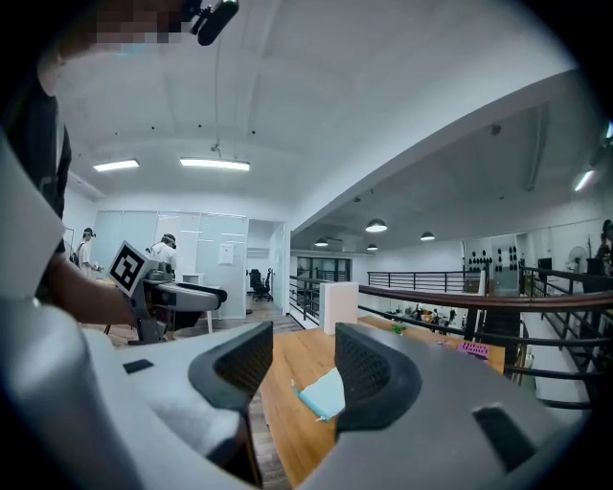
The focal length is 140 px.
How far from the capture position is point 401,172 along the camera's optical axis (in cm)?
266.9

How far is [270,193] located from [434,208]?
514.3 centimetres

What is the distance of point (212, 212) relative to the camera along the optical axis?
2809 millimetres

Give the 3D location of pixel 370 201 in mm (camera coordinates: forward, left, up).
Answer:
(4061, -1918, 1494)

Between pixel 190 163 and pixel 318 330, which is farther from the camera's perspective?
pixel 190 163

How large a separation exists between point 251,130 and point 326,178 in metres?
1.73

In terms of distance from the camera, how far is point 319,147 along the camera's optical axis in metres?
2.41

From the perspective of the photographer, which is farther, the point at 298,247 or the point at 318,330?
the point at 298,247

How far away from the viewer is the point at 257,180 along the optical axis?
322.6 centimetres

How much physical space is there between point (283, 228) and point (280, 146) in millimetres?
1849

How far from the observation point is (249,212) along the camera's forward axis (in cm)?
315.3

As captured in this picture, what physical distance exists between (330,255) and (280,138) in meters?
4.81

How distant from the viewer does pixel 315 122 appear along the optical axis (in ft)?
6.78

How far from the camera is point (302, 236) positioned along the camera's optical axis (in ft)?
18.50

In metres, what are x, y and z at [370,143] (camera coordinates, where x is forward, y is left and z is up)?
(1.279, -0.683, 1.165)

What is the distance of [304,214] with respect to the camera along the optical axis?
2.89 metres

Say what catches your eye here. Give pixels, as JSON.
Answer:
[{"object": "pouch", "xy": [324, 394]}]

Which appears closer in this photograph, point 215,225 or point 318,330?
point 318,330
